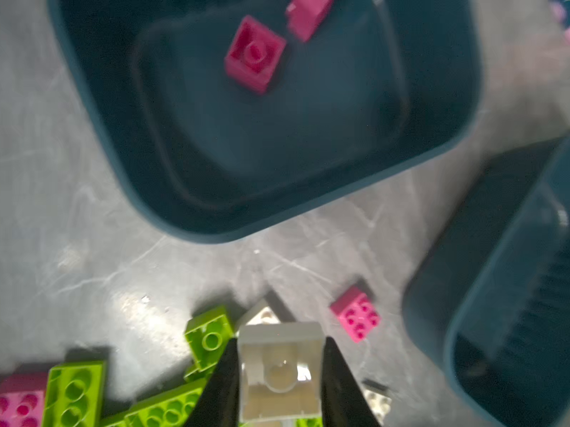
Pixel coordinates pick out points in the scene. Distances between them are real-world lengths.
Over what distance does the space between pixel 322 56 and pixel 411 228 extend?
172mm

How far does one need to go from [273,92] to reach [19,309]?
23.8 cm

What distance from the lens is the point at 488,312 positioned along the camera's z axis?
0.264 meters

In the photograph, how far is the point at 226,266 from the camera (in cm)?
19.9

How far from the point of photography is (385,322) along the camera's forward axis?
0.238 metres

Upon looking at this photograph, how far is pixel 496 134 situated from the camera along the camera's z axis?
0.255m

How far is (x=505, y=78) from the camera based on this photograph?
0.253 metres

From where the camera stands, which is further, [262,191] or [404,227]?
[404,227]

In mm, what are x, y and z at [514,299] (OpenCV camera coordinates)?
(259, 91, 268)

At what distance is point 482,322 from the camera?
263 millimetres

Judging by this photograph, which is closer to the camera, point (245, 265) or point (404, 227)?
point (245, 265)

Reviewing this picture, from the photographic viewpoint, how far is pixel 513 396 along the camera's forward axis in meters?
0.231

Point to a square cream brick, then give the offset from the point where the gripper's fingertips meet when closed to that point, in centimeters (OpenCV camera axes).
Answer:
(278, 377), offset (-0.1, -0.4, -2.0)

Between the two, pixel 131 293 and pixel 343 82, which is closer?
pixel 131 293

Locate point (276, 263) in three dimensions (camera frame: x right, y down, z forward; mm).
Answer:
(-8, 41, 209)

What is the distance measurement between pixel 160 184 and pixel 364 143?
0.554ft

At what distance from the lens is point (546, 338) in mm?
241

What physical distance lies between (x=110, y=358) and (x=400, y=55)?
0.335m
